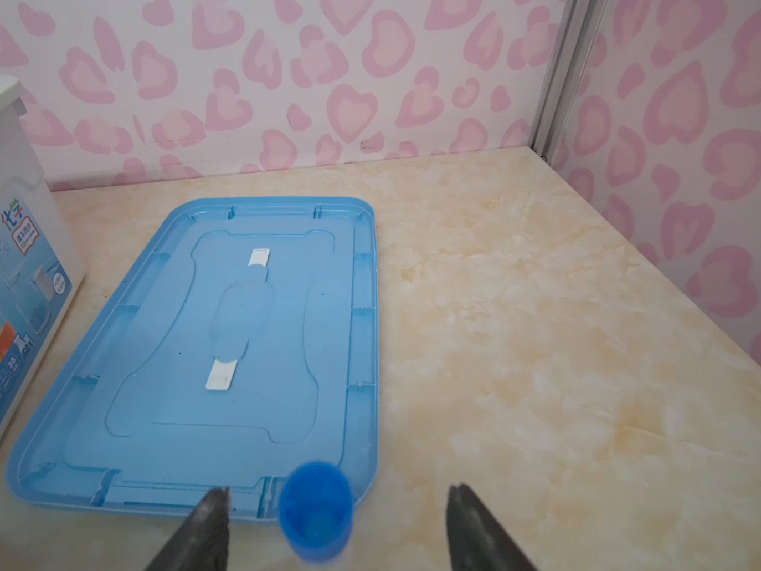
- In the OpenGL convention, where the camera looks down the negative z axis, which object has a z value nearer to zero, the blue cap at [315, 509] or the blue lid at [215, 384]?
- The blue cap
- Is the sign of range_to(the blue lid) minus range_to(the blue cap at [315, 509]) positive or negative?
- Positive
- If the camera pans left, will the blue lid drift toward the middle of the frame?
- Yes
